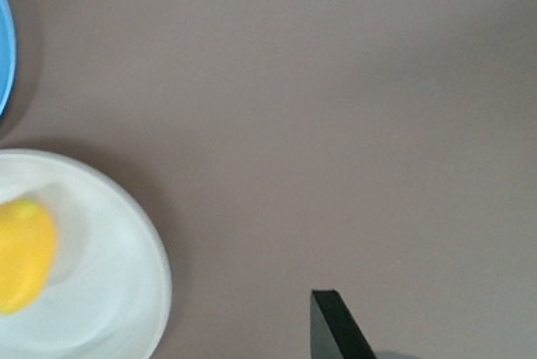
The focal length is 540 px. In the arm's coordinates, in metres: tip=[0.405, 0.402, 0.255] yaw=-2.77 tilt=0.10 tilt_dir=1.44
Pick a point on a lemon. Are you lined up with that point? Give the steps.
Lemon: pixel (13, 255)
Going straight down, the gripper lands at: (187, 115)
Gap right in the picture ≈ -0.121 m
Gap up in the picture ≈ -0.085 m
Picture right, in the arm's axes = (cos(yaw), sin(yaw)) = (cos(-2.77), sin(-2.77)) = (-0.932, -0.363)
Picture up, in the arm's axes = (-sin(yaw), cos(yaw)) = (0.363, -0.932)
Move = gap right × picture right + gap up × picture up = -0.121 × (-0.932, -0.363) + (-0.085) × (0.363, -0.932) = (0.082, 0.123) m
Target = tip + move = (0.405, 0.402) + (0.082, 0.123) = (0.487, 0.525) m
Length of the move = √(0.082² + 0.123²) = 0.148 m
Lined up (within 0.02 m)? 0.148 ≥ 0.02, so no
